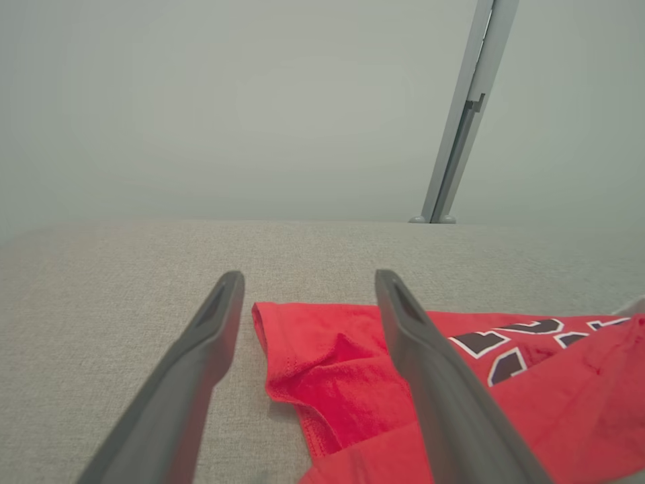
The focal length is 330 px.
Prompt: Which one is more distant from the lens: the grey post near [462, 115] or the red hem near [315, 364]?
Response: The grey post.

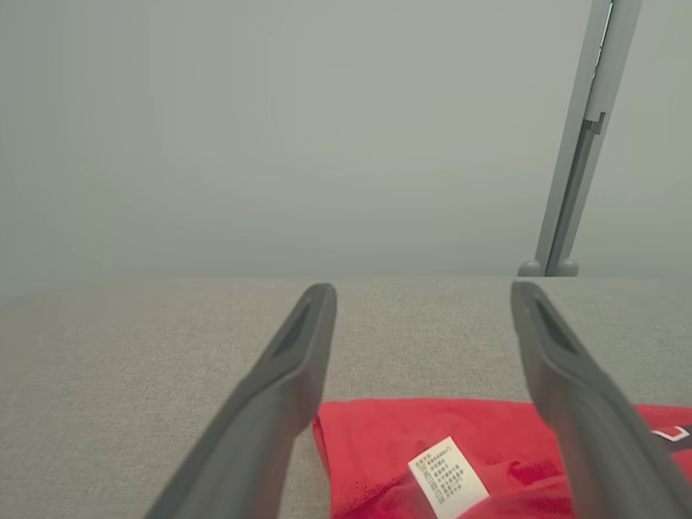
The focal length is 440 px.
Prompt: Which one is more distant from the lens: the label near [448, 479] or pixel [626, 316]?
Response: Pixel [626, 316].

